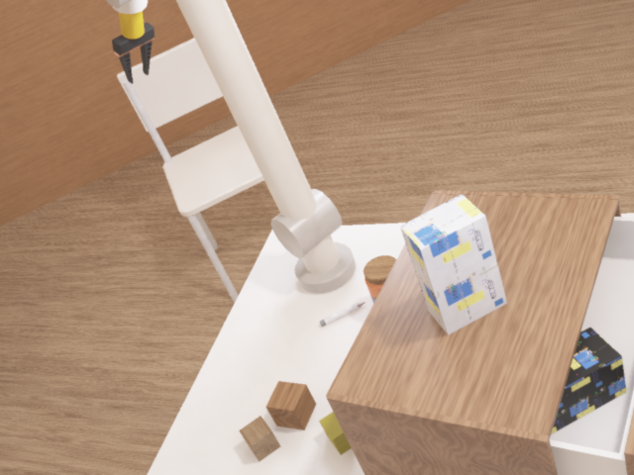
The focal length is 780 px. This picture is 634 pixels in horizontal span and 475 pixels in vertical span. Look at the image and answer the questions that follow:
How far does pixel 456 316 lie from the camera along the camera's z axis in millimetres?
1088

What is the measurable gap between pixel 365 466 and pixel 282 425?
0.24m

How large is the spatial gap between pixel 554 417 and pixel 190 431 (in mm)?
733

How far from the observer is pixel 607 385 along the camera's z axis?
104.6cm

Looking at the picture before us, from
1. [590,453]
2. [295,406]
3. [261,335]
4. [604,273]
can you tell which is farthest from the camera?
[261,335]

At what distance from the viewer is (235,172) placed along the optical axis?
9.027ft

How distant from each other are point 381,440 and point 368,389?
0.09 m

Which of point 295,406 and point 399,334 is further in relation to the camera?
point 295,406

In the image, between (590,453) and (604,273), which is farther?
(604,273)

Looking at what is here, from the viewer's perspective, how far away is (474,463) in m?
1.03

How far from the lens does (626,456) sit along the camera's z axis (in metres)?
0.90

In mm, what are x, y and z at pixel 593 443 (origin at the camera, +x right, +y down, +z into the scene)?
(364, 272, 1028)

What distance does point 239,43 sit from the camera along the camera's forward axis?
1.34 metres

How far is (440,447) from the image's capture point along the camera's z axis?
1043mm

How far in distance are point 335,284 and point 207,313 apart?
143.3 cm

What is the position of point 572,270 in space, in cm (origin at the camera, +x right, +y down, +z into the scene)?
(36.5, 4.8, 112.0)

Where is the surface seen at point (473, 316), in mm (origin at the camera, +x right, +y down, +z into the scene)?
(220, 111, 1099)

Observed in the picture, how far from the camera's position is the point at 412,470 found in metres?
1.12

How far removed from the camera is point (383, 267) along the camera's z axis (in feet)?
4.72

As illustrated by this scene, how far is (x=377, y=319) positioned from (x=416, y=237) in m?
0.20

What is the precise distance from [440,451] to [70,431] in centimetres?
197.7

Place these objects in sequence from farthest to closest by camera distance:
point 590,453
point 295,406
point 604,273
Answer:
point 295,406 → point 604,273 → point 590,453

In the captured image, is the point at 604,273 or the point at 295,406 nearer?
the point at 604,273
